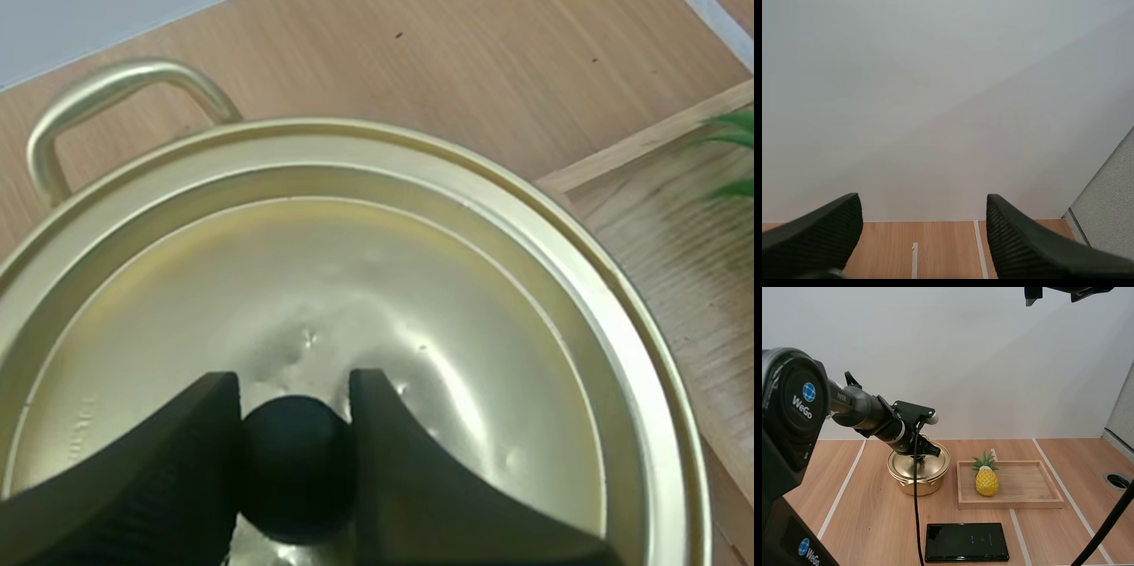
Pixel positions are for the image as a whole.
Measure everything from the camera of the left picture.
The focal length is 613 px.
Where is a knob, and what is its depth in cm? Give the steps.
Position in the image: (297, 481)
Endpoints: (298, 395), (298, 545)
Span in the image = 545 - 395 = 150 px
True span ≈ 2.8 cm
Distance = focal length × true span / span in the image = 613 × 2.8 / 150 = 11.4 cm
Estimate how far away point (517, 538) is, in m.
0.061
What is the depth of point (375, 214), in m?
0.155
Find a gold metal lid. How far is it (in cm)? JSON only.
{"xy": [371, 269], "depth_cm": 14.8}
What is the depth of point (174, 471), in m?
0.091
